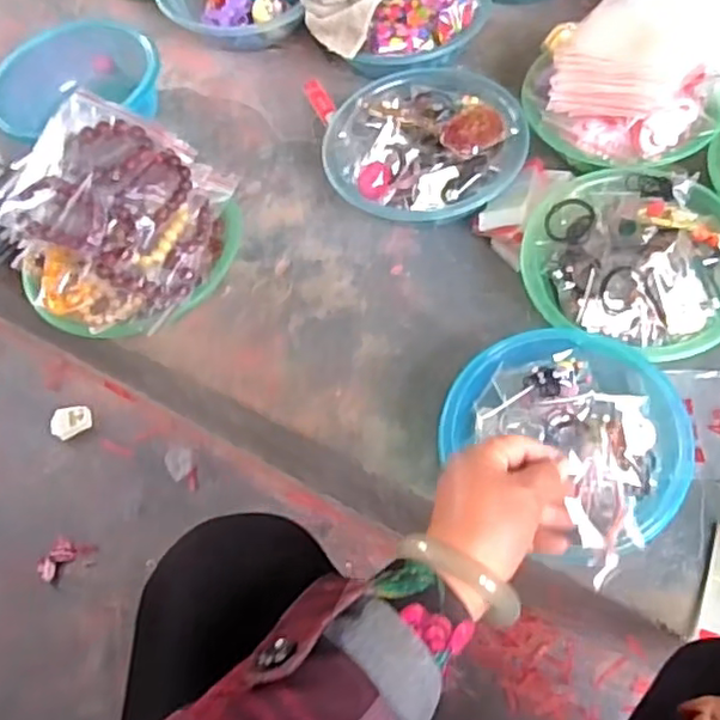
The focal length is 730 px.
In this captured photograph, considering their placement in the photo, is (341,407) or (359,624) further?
(341,407)

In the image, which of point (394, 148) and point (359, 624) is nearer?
point (359, 624)

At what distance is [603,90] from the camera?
30.52 inches

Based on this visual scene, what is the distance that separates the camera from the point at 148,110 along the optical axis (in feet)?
3.333

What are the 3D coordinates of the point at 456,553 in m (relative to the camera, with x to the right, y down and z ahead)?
(0.053, 0.102, 0.381)

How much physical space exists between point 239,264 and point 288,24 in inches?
16.12

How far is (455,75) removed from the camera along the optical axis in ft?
3.030

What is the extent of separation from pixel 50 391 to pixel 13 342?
9.6 centimetres

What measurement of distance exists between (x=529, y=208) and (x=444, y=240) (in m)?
0.109

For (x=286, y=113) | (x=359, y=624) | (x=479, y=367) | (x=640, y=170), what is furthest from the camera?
(x=286, y=113)

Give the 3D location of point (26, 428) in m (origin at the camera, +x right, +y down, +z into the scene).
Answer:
(-0.443, 0.094, 1.046)

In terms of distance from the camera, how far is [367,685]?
337 millimetres

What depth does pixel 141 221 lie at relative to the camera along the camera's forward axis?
0.757 meters

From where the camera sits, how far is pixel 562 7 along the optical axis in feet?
3.530

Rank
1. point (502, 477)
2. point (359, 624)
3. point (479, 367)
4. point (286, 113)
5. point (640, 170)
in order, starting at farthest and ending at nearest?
point (286, 113) → point (640, 170) → point (479, 367) → point (502, 477) → point (359, 624)

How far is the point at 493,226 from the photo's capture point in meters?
0.817

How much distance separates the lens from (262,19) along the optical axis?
1.074m

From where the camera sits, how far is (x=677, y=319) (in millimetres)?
706

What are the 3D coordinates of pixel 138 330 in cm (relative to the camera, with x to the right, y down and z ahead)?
(-22.4, -3.0, 78.8)

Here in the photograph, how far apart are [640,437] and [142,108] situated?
2.509ft

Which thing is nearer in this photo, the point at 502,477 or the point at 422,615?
the point at 422,615

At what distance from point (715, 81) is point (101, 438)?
0.915 metres

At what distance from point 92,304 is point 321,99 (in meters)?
0.433
